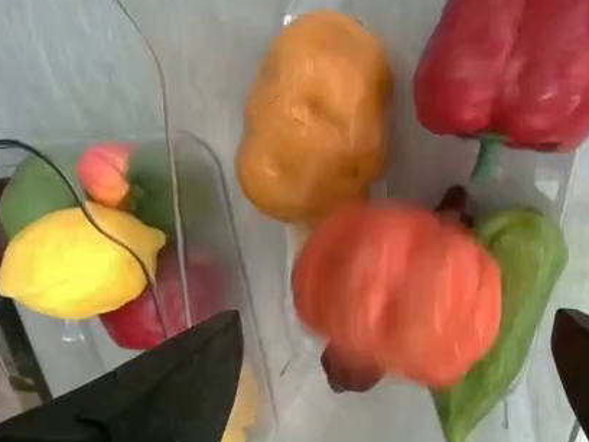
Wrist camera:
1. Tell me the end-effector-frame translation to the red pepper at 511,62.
Should be 4.2 cm right, 6.0 cm up and 7.3 cm forward.
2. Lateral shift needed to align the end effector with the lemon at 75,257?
12.7 cm left, more or less.
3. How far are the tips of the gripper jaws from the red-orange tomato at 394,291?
roughly 5.6 cm
